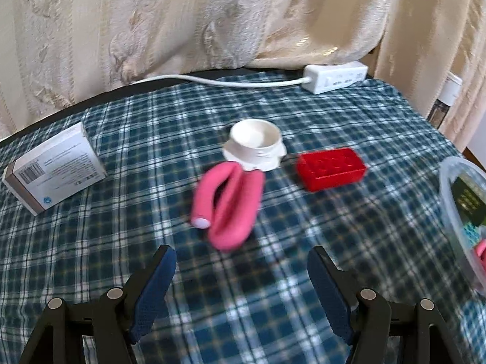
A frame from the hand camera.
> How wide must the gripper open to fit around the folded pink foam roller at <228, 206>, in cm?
That'd be about 4.9 cm.
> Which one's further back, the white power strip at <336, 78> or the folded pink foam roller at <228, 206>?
Farther: the white power strip
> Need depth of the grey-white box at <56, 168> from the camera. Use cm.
Looks like 14.9 cm.
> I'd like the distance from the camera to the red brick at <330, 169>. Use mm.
I'd estimate 191 mm.
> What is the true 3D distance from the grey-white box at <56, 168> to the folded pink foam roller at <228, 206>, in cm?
Somewhere around 15.9 cm.
